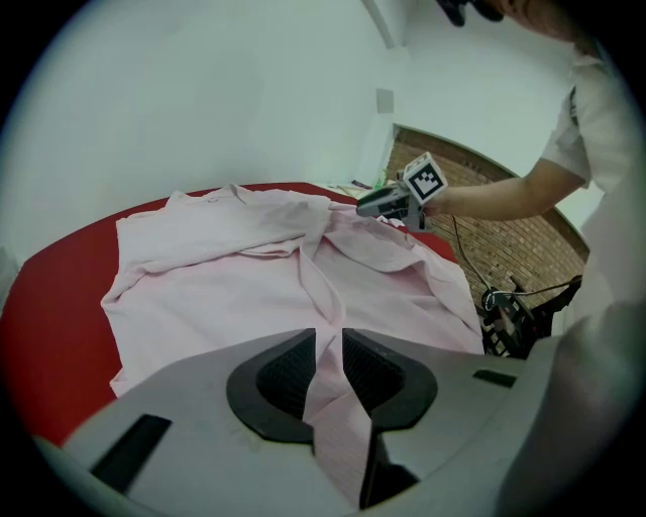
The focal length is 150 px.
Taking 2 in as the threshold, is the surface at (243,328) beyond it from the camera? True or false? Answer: true
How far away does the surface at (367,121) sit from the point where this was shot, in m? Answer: 0.996 m
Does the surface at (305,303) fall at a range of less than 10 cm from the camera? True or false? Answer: false
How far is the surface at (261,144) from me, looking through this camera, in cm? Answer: 50.2 cm
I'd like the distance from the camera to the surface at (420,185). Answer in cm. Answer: 24.0 cm
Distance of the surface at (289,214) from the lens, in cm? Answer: 31.6 cm
